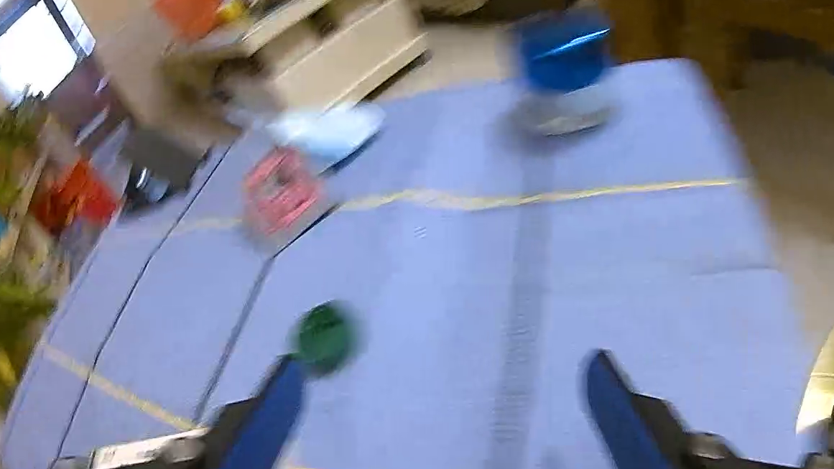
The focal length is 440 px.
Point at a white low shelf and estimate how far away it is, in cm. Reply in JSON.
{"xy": [323, 45], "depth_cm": 125.1}
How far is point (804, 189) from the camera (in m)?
0.644
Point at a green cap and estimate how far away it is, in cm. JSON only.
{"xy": [327, 336], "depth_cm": 18.7}
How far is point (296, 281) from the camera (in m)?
0.236
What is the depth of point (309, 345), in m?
0.187
